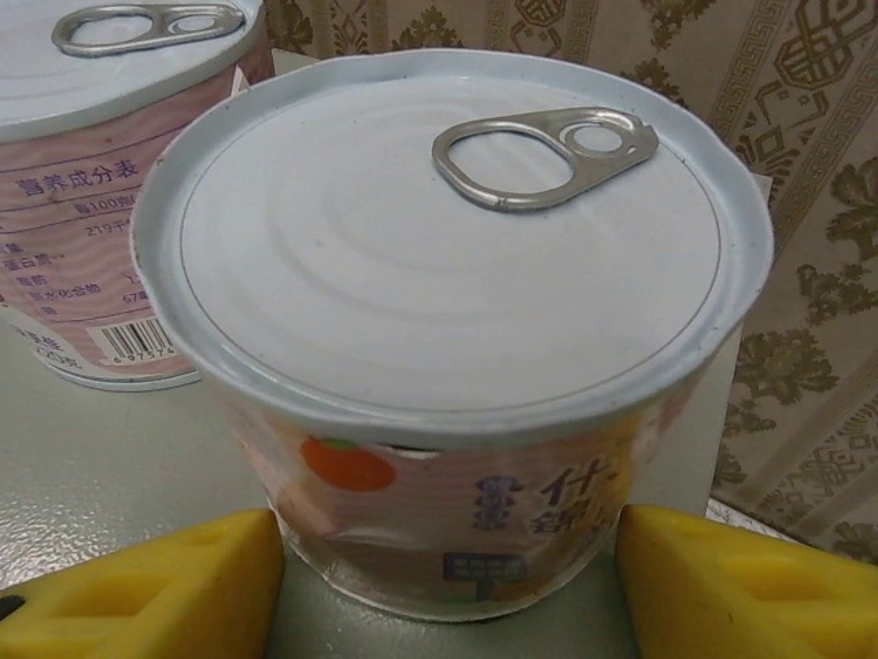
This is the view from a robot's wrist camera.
Are the gripper's fingertips right or left of the lid at (52, 92) from this viewpoint?
a: left
b: right
b: right
in the frame, does the can at (453, 323) sit left or right of the lid at (52, 92)?
a: left
b: right
b: right
Considering only the image's vertical axis, to reach the lid at (52, 92), which way does the can at (453, 323) need to move?
a: down
b: up
b: up
Which way does the can at (453, 323) need to move relative to the camera to reach the lid at (52, 92), farther or closer?
a: closer
b: farther
b: farther
